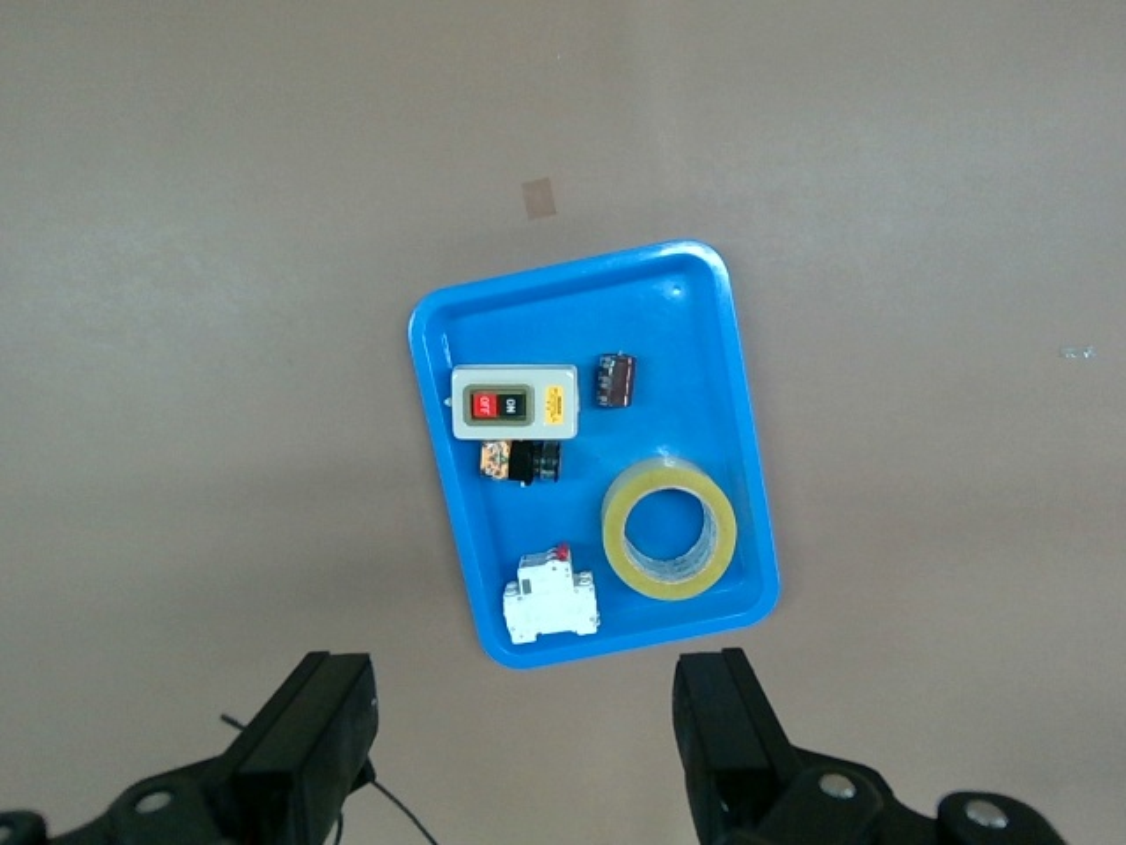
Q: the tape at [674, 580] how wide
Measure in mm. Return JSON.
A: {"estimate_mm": 108}
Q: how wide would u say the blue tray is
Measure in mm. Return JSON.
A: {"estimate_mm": 259}
